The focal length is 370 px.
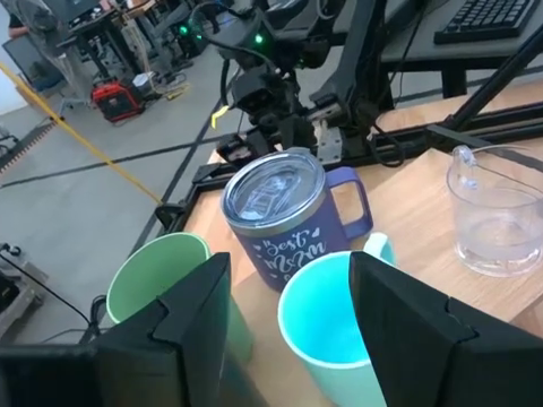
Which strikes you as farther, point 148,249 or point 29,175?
point 29,175

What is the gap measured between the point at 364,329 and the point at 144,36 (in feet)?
18.75

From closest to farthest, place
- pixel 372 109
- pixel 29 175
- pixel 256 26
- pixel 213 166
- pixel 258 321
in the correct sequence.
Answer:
pixel 258 321 < pixel 256 26 < pixel 372 109 < pixel 213 166 < pixel 29 175

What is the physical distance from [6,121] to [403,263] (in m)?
7.13

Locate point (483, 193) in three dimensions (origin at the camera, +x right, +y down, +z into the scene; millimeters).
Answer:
(172, -8, 302)

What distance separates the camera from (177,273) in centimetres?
31.2

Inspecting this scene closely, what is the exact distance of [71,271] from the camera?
2.42m

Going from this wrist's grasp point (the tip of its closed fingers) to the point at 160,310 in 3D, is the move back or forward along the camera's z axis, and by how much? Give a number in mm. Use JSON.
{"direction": "back", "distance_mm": 41}

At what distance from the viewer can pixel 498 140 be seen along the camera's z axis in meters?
0.63

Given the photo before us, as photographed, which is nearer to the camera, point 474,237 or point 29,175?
point 474,237

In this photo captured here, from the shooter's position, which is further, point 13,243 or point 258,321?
point 13,243

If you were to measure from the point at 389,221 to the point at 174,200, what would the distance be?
7.946 feet

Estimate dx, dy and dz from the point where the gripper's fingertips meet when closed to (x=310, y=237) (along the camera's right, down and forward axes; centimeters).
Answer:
(2.6, 0.9, 20.0)

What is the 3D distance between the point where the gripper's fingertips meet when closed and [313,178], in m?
0.22

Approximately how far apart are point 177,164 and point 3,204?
7.304 ft

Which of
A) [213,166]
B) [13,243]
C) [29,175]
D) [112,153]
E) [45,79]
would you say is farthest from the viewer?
[45,79]

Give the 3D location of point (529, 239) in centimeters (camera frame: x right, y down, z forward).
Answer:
(20.1, 2.8, 29.0)

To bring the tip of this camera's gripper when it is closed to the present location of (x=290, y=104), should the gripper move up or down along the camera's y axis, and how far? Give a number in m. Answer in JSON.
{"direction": "up", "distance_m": 0.151}

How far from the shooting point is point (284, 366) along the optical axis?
316mm

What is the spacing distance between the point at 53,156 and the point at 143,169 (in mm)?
1884

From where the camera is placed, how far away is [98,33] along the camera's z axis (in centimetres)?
452.9

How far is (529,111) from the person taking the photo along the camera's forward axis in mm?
637

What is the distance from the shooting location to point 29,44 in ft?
16.04

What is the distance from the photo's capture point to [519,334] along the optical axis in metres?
0.06

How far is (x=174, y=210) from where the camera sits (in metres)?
0.81

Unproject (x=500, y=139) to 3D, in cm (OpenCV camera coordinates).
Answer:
(38.6, -10.8, 62.7)

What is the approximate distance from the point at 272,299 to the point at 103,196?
310.3cm
